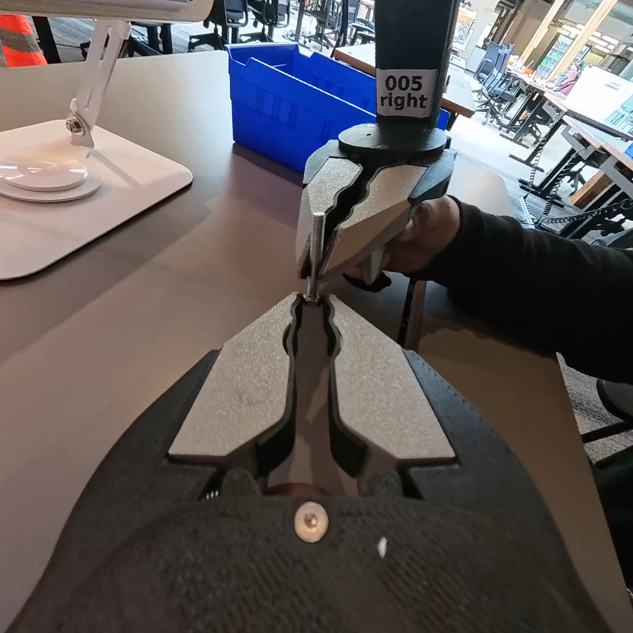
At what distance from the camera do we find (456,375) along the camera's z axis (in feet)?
0.84

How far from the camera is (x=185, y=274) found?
24.3cm

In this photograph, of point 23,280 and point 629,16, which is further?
point 629,16

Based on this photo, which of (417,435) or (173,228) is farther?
(173,228)

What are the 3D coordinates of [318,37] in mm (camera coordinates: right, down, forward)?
(29, -4498, 4736)

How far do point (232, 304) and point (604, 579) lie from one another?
31.3cm

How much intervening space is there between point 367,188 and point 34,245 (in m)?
0.25

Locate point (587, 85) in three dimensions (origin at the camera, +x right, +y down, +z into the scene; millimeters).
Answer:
(3070, -2610, 3349)

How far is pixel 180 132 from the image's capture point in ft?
1.30

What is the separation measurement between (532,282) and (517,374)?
9.0cm

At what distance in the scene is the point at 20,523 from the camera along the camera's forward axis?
4.92 inches

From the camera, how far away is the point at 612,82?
127.17 inches

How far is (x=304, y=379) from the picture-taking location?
0.21 m

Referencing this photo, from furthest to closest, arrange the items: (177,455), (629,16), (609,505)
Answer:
(629,16) → (609,505) → (177,455)

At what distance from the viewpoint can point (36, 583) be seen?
115mm

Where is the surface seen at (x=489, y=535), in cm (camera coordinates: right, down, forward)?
(3.1, 3.9, 5.0)

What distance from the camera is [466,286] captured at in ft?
0.95

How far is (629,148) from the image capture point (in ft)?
6.78

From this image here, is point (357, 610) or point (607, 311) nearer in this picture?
point (357, 610)

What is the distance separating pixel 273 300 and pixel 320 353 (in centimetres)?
6.4

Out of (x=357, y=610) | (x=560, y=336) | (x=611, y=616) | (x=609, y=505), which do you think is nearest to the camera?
(x=357, y=610)

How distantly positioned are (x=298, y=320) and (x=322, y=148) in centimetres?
14.3

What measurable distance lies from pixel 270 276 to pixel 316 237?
15.3 centimetres
